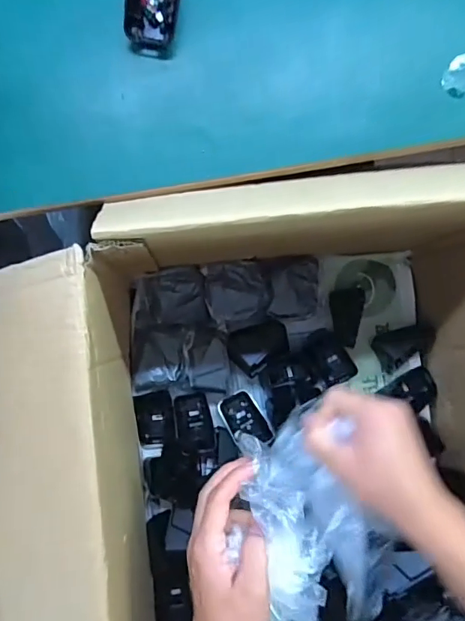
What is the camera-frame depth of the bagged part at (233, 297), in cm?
54.9
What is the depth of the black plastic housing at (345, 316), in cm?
57.2
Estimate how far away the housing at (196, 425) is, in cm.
56.3
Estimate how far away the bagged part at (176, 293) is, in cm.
53.7
